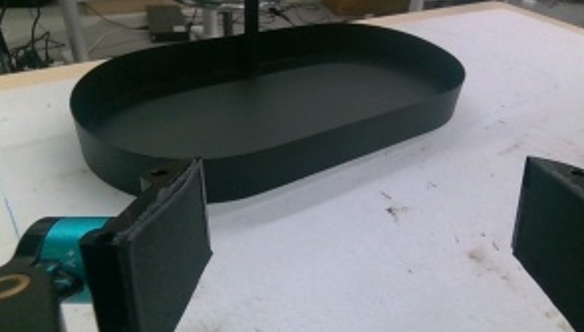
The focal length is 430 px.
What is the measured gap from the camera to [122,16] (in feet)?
7.380

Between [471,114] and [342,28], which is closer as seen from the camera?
[471,114]

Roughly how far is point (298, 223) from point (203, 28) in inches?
81.95

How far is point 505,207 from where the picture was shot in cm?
24.8

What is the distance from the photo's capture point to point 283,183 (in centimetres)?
25.1

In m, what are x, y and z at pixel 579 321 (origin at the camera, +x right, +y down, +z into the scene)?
(0.056, 0.030, 0.079)

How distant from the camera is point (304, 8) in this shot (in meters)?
2.602

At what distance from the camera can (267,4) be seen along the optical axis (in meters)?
1.064

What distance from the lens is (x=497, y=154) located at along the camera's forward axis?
0.297m

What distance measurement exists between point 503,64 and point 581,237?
0.420 m

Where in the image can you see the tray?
(151, 154)

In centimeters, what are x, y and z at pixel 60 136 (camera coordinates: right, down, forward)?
(-14.5, -1.9, 28.1)

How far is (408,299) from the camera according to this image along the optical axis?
19.0 centimetres

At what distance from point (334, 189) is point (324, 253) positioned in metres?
0.051

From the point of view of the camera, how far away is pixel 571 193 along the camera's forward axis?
8.2 cm

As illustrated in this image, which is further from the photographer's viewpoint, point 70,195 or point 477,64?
point 477,64

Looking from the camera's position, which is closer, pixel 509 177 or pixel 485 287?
pixel 485 287

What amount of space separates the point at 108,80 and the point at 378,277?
22.1cm

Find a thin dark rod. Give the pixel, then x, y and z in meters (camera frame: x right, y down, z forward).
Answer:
[253, 8], at (-0.029, -0.122, 0.339)
